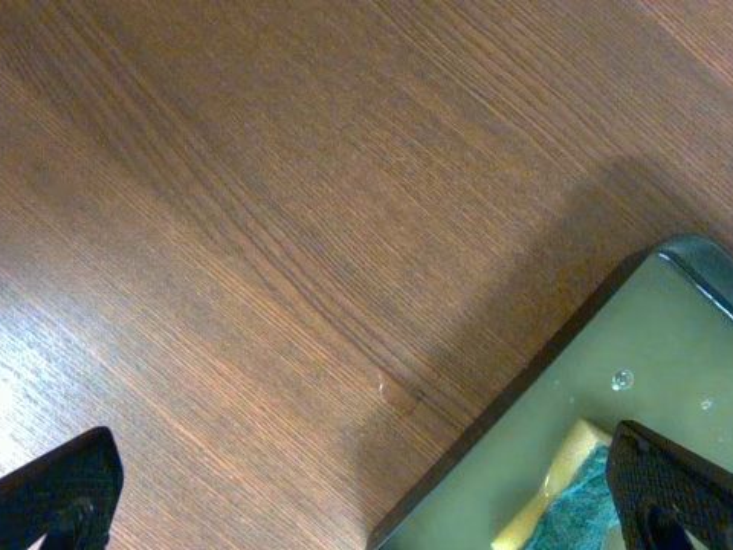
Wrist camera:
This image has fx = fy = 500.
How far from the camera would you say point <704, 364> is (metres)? Roughly 0.293 m.
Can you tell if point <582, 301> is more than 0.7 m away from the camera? No.
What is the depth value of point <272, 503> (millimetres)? Around 300 mm.
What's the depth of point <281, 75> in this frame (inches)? 11.8 in from the camera.
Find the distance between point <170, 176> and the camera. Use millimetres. 300 mm from the camera.
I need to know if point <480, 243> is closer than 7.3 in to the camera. No.
